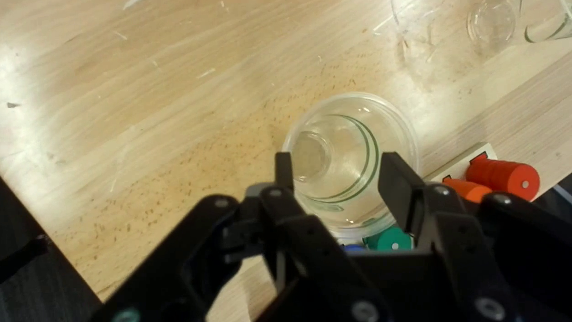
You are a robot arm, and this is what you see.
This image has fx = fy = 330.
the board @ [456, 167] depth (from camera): 347 millimetres.
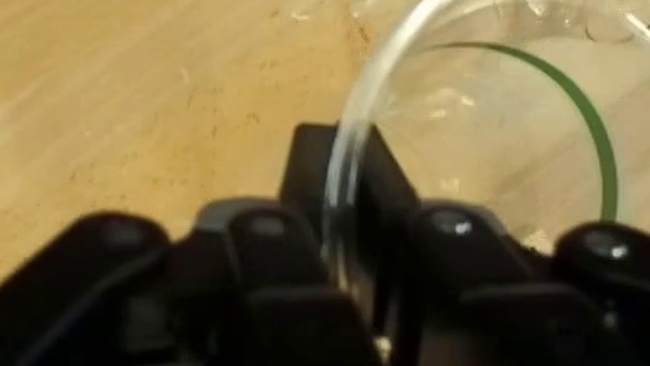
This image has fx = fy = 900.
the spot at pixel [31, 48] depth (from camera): 389 millimetres.
